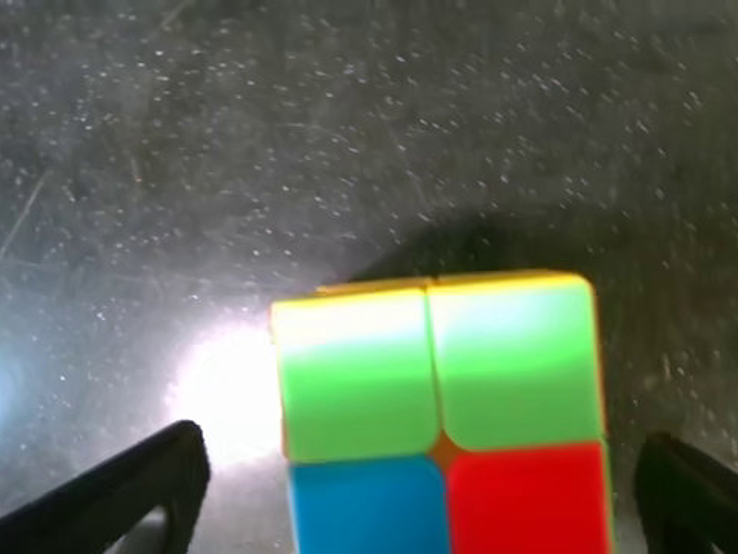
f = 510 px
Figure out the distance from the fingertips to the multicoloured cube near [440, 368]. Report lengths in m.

0.027 meters

